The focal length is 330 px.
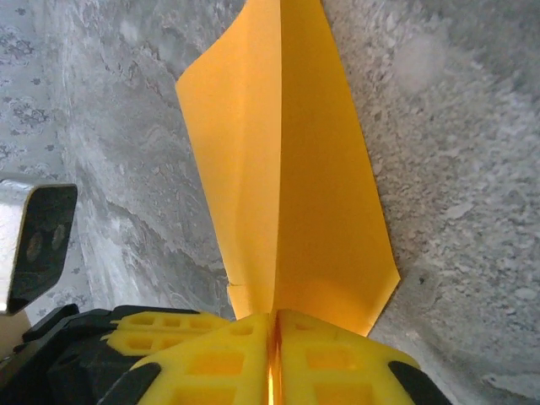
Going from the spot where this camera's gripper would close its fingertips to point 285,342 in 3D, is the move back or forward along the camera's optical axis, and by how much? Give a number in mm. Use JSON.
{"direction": "back", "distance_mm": 21}

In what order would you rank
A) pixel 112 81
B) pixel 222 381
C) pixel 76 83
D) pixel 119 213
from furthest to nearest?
pixel 76 83, pixel 119 213, pixel 112 81, pixel 222 381

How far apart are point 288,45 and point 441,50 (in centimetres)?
4.2

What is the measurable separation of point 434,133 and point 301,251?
4.8cm

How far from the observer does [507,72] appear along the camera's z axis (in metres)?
0.062

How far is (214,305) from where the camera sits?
0.604ft

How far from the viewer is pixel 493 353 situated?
73 mm

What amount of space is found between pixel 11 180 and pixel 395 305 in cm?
12.5

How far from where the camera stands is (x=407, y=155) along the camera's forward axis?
0.081 m

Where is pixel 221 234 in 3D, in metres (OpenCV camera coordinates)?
(-0.024, 0.015, 0.157)

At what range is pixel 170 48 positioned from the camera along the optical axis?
16.8cm

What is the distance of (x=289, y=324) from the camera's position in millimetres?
81

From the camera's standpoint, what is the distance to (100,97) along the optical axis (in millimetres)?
292

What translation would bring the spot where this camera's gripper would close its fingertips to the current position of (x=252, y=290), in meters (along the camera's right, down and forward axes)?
(-0.009, 0.002, 0.049)

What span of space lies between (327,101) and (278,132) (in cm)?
1.9

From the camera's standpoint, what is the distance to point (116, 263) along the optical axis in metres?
0.370

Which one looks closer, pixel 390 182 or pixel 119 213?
pixel 390 182

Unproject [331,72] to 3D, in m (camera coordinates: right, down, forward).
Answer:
(0.017, -0.036, 0.091)

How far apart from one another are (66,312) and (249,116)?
0.137 meters

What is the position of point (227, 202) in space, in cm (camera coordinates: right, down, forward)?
(-1.9, 0.0, 14.6)

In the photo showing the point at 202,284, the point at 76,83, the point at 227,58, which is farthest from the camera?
the point at 76,83

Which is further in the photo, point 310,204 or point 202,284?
point 202,284

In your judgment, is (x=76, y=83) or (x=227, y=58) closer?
(x=227, y=58)

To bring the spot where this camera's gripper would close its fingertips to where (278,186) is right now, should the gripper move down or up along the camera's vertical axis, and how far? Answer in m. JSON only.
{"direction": "up", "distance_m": 0.041}

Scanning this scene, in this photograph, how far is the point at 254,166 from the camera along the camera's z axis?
0.121 meters

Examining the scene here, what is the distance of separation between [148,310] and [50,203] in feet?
0.213

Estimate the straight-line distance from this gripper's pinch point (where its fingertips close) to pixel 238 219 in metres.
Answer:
0.057
